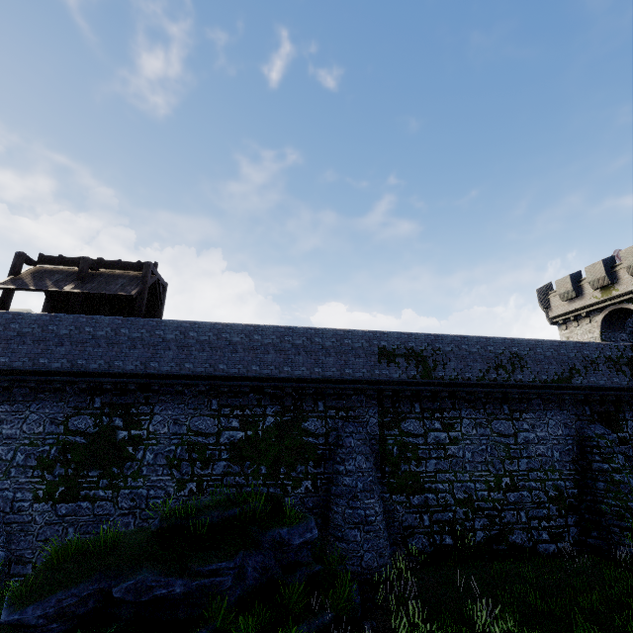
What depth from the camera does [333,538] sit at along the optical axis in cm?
1297

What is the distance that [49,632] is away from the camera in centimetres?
742

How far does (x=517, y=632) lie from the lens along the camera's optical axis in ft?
30.4

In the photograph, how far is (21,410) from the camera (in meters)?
13.5

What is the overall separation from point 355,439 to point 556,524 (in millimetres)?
10933

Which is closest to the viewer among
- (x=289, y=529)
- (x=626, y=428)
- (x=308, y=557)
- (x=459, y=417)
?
(x=289, y=529)

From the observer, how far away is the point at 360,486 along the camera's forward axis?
13508mm

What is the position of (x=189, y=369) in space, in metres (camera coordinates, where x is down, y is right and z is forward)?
(2.43, -5.83, 14.52)

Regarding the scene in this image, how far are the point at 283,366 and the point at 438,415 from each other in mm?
8335

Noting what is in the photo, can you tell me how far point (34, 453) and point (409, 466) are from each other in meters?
16.4

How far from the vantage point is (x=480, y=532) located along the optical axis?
48.7 feet

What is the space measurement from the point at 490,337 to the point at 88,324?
2015cm

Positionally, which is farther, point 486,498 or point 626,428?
point 626,428

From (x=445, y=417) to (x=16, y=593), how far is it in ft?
53.8

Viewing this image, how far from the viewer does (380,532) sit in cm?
1291

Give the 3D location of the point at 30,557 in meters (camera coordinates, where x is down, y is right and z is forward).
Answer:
(9.23, -10.98, 12.13)

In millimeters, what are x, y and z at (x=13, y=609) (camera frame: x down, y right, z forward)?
(7018, -7255, 7574)

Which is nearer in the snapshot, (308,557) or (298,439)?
(308,557)

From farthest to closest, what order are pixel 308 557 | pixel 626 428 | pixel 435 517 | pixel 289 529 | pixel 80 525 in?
pixel 626 428 → pixel 435 517 → pixel 80 525 → pixel 308 557 → pixel 289 529

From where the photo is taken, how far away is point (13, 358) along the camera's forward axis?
1356 centimetres

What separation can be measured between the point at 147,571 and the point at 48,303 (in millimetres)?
16349

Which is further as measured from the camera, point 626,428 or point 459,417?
point 626,428

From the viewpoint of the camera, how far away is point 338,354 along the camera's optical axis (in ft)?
51.8
